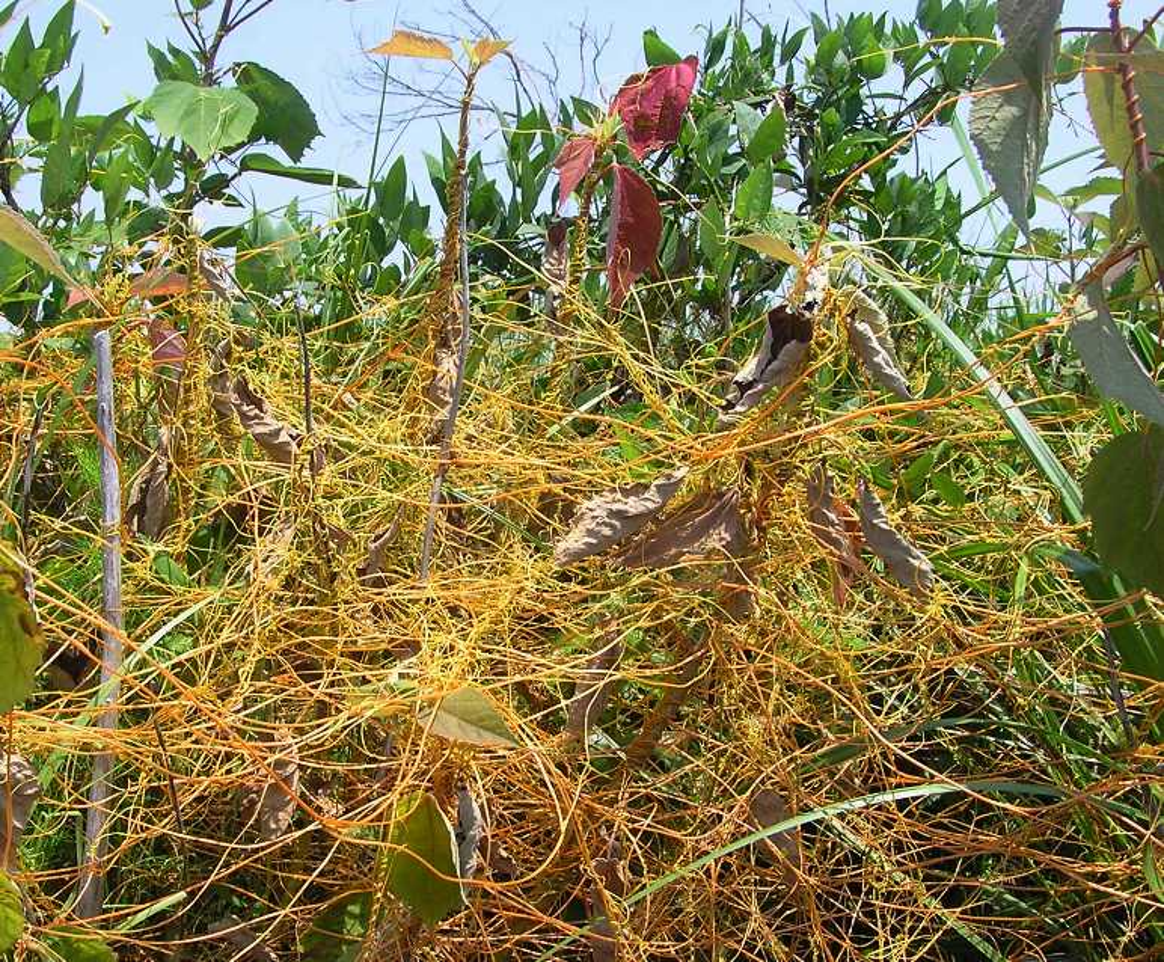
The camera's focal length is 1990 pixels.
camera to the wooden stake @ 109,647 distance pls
4.9 ft
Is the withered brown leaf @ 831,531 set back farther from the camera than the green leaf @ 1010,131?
yes
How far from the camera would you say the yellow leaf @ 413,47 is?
4.6 ft
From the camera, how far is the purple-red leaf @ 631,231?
5.7 ft
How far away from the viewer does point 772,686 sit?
5.3 ft
